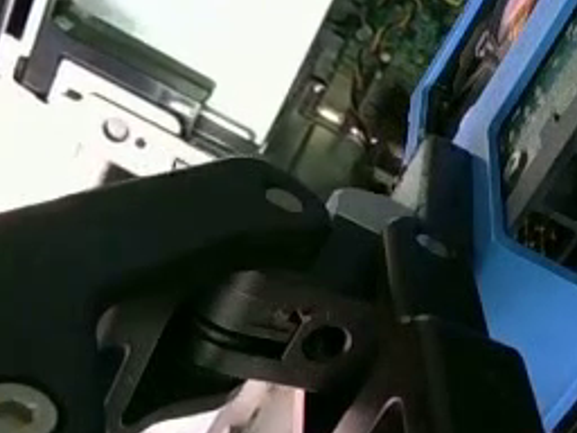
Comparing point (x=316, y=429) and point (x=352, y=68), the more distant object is point (x=352, y=68).
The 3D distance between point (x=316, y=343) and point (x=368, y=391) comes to 0.013 meters.
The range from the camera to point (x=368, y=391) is 0.099 meters.
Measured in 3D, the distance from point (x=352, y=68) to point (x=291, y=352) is 0.350 meters.
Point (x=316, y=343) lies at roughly 0.110 meters from the camera.
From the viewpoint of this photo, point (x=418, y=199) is 0.138 meters away.
